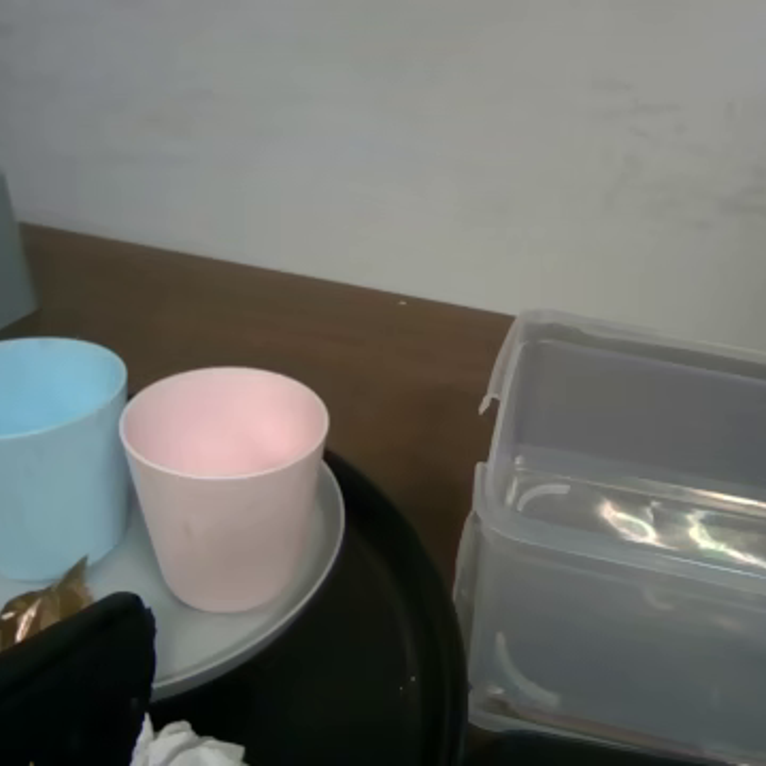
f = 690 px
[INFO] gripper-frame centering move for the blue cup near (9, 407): 20.1 cm left; 6.0 cm down
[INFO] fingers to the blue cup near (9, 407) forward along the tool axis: 18.7 cm
